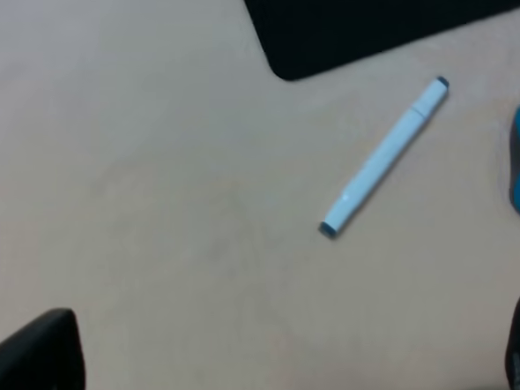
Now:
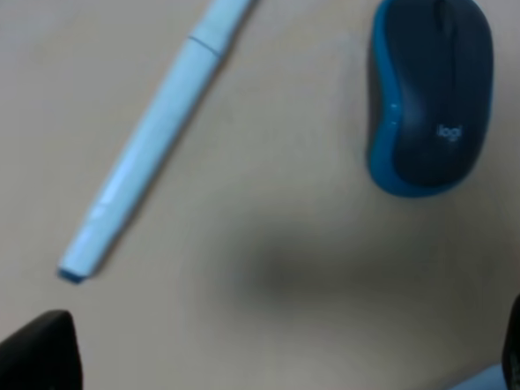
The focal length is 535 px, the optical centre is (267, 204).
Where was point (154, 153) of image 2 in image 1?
[382, 167]
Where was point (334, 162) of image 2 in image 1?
[490, 195]
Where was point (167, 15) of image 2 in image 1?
[395, 97]
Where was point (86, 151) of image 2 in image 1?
[340, 163]
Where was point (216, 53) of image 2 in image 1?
[424, 118]
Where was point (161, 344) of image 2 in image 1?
[368, 293]
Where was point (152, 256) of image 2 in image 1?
[369, 232]
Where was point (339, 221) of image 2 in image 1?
[493, 234]
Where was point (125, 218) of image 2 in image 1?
[360, 201]
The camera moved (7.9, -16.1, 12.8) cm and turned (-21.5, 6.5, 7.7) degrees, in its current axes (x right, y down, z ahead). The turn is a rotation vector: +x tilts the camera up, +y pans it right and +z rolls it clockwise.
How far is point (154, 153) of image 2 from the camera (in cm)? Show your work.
Match in image 1: (382, 167)
Lens distortion: small
With the camera's turn undone = (382, 167) rotated by (21.5, -6.5, -7.7) degrees = (307, -61)
Parallax in y = -61 - 153 = -214 px
Pixels from centre = -61 - 204 = -265 px
Depth = (focal length * move down - pixels from centre * move ahead) / parallax = (535 * (-16.1) - (-265) * 12.8) / (-214) = (-8613.5 - (-3392)) / (-214) = -5221.5 / (-214) = 24.4 cm
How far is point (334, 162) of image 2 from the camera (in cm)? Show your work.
Match in image 1: (490, 195)
Lens distortion: small
With the camera's turn undone = (490, 195) rotated by (21.5, -6.5, -7.7) degrees = (420, -40)
Parallax in y = -40 - 162 = -202 px
Pixels from centre = -40 - 204 = -244 px
Depth = (focal length * move down - pixels from centre * move ahead) / parallax = (535 * (-16.1) - (-244) * 12.8) / (-202) = (-8613.5 - (-3123.2)) / (-202) = -5490.3 / (-202) = 27.2 cm
